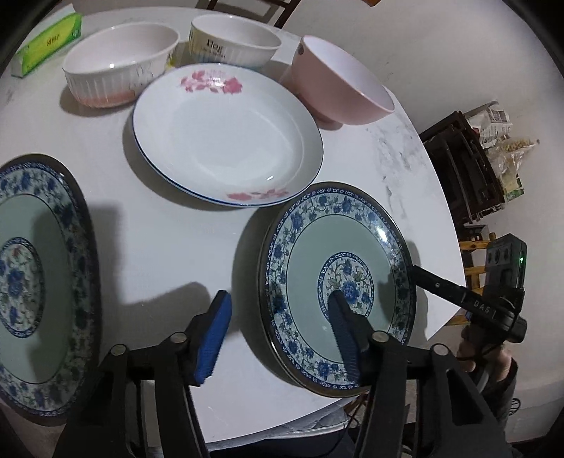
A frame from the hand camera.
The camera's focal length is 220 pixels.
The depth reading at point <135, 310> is 111 millimetres.
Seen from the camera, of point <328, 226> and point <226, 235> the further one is point <328, 226>.
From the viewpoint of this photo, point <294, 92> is 232 millimetres away.
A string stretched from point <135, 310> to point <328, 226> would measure 170 millimetres.
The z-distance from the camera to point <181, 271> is 133 millimetres.
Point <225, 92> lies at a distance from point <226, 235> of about 155 millimetres.
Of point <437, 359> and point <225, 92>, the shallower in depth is point <437, 359>.
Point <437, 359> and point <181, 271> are 148 millimetres apart.
